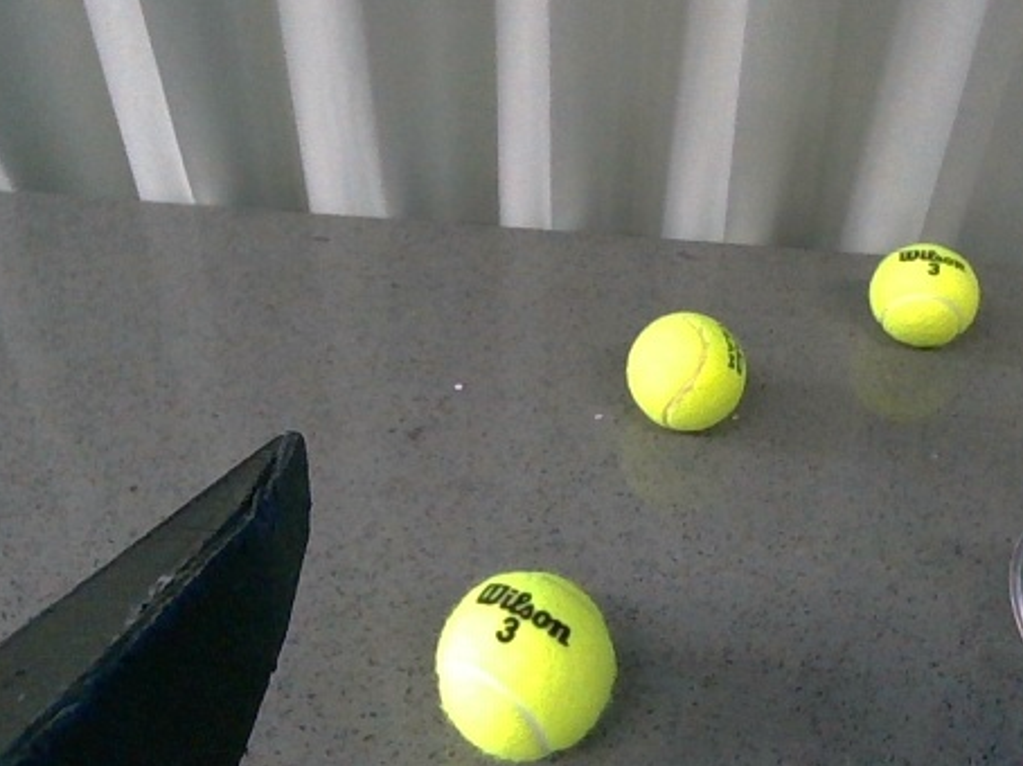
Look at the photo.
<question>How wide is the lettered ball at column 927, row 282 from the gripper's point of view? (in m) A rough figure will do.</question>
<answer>0.07 meters</answer>
